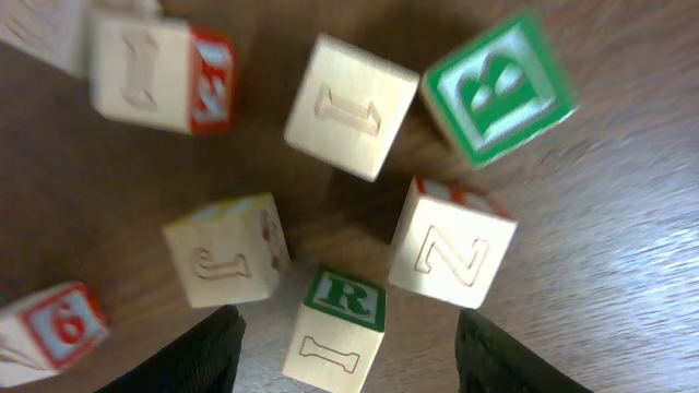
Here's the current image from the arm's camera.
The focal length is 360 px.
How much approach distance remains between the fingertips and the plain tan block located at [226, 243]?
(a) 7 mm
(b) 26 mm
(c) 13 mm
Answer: b
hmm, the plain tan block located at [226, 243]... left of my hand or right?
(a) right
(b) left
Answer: b
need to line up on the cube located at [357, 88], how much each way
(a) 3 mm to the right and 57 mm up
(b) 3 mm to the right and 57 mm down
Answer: a
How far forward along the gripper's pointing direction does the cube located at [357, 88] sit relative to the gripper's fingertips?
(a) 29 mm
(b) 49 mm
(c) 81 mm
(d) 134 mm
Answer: a
